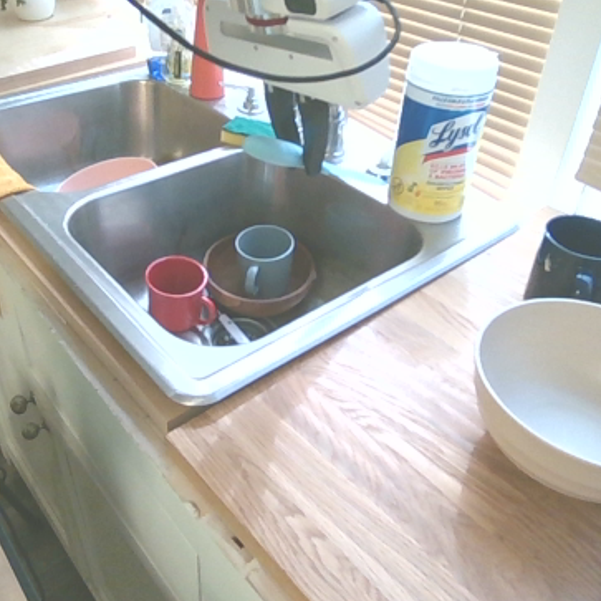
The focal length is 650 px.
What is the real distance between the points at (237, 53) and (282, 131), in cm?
8.5
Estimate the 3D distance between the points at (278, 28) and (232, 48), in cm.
7.3
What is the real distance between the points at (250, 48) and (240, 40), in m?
0.014
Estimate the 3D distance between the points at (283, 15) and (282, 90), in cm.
8.5
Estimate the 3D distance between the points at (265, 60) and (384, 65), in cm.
11.6
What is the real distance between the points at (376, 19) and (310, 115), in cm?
11.3
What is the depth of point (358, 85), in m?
0.513
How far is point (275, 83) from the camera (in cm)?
60.7
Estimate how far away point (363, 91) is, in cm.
51.7
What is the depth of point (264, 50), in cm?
58.2
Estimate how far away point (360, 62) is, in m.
0.503
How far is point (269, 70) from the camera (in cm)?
59.1
